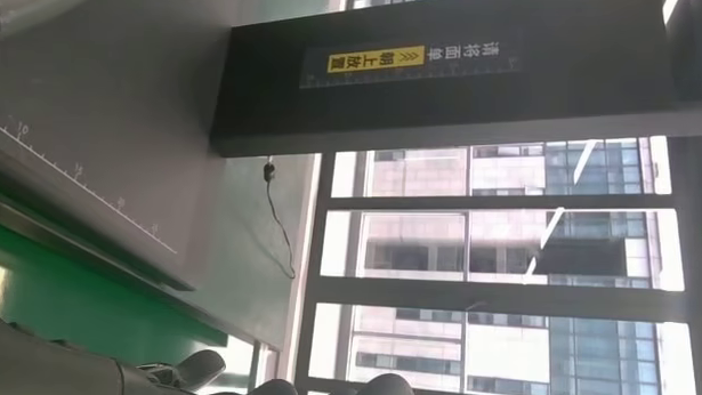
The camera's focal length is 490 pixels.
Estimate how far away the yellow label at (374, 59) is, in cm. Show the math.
Real size ≈ 9.2 cm
Opposite edges: (327, 64), (425, 55)
Size in the image = sqrt((425 - 327)^2 + (64 - 55)^2) = 98 px
Depth = focal length * real size / size in the image = 490 * 9.2 / 98 = 46.0 cm
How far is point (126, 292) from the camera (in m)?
0.48
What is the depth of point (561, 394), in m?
2.80
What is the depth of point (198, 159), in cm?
47.9
